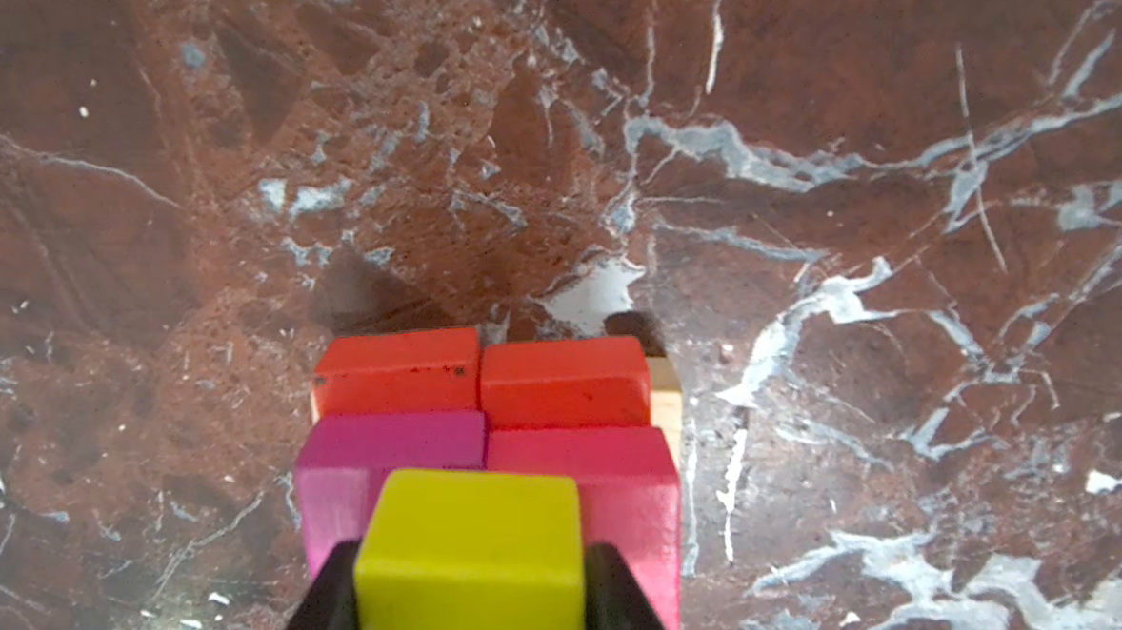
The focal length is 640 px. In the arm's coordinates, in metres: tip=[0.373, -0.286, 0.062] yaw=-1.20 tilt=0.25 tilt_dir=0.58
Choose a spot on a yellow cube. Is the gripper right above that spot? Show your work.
Yellow cube: at (470, 600)
Spot straight below the gripper: (478, 591)
Gap right in the image ≈ 0.000 m
Gap up in the image ≈ 0.009 m
Image right, in the arm's axes = (cos(yaw), sin(yaw)) = (cos(-1.20), sin(-1.20)) = (0.362, -0.932)
Image up, in the arm's axes = (-sin(yaw), cos(yaw)) = (0.932, 0.362)
Move = gap right · image right + gap up · image up = 0.000 · (0.362, -0.932) + 0.009 · (0.932, 0.362) = (0.008, 0.003) m
New position = tip + move = (0.373, -0.286) + (0.008, 0.003) = (0.381, -0.283) m
Length of the move = √(0.008² + 0.003²) = 0.009 m
Lined up (within 0.02 m)? 0.009 < 0.02, so yes
